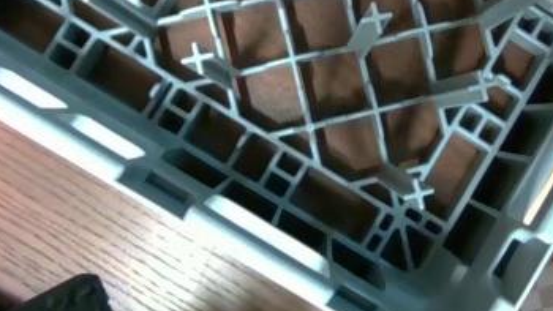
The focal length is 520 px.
Pixel (498, 179) sits 27.5 centimeters from the camera.
The range from the camera to pixel (302, 130) is 29.1 centimeters.
Measured from the camera, pixel (231, 300) is 30.9 centimeters away.
A string stretched from pixel (302, 130) to pixel (310, 40) would measure 5.3 centimeters.
